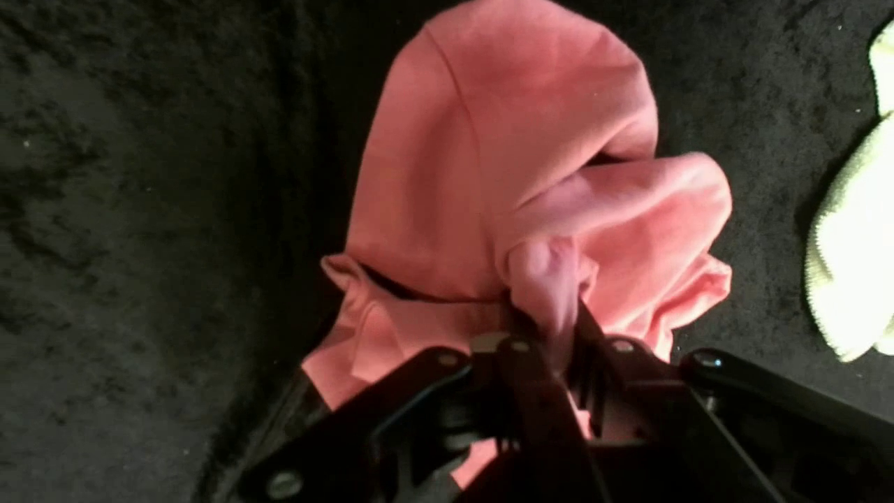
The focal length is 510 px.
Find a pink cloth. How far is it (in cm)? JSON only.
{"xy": [492, 215], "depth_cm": 14.5}
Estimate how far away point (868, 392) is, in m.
0.352
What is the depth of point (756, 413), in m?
0.107
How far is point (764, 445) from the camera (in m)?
0.108
